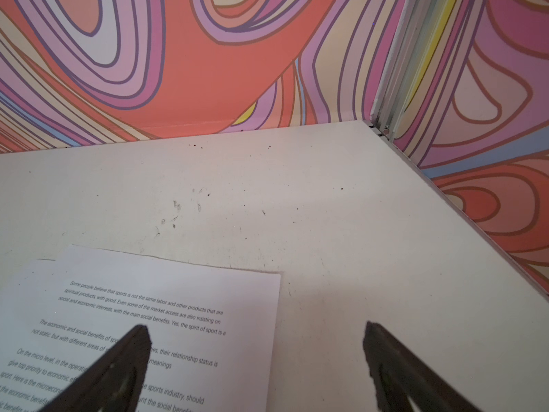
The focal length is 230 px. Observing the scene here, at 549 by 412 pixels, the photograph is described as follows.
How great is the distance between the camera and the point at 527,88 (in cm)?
25.3

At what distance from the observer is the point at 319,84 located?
1.304ft

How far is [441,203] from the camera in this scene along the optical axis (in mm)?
271

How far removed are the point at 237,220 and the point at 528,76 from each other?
32.0 centimetres

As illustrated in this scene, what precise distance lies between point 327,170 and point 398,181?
0.280 ft

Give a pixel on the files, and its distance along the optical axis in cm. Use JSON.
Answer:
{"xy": [186, 296], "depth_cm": 18.4}

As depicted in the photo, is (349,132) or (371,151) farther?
(349,132)

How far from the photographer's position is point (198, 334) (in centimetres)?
16.5

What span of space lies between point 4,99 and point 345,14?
1.715ft

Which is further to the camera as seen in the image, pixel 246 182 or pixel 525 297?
pixel 246 182

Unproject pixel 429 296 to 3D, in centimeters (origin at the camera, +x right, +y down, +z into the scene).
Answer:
(12.2, 6.7, 19.5)

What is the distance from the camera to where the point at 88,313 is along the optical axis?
0.17 metres

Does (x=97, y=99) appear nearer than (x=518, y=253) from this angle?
No

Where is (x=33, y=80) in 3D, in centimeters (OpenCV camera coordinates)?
(-35.7, -17.4, 30.8)

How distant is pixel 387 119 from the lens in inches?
17.28

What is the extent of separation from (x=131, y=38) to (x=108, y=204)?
225 millimetres

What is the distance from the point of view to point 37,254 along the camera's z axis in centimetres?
20.5

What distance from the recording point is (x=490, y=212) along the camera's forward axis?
0.30 m
